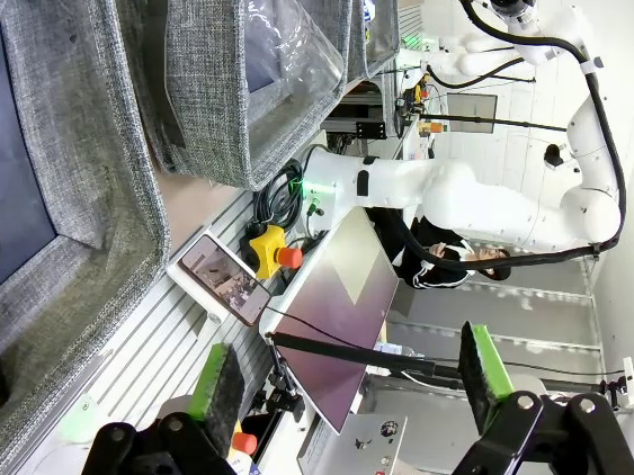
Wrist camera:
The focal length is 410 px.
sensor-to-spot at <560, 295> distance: 3497 mm
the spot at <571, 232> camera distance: 651 mm
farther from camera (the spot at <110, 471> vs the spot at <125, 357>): the spot at <125, 357>
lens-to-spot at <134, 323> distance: 509 mm
